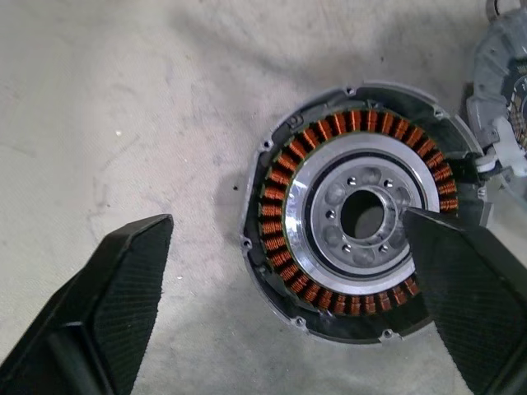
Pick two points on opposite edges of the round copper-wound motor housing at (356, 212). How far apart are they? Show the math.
Real size: about 9.4 cm
Opposite edges: (295, 325), (422, 92)
Size in the image = sqrt((422 - 295)^2 + (325 - 92)^2) = 265 px
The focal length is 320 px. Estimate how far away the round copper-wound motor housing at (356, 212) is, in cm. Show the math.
Distance from the camera = focal length * real size / size in the image = 320 * 9.4 / 265 = 11.4 cm
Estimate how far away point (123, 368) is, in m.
0.066
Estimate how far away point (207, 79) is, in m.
0.130
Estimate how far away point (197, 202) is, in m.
0.134
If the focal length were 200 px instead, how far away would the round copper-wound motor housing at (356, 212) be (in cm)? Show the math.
Distance from the camera = focal length * real size / size in the image = 200 * 9.4 / 265 = 7.1 cm
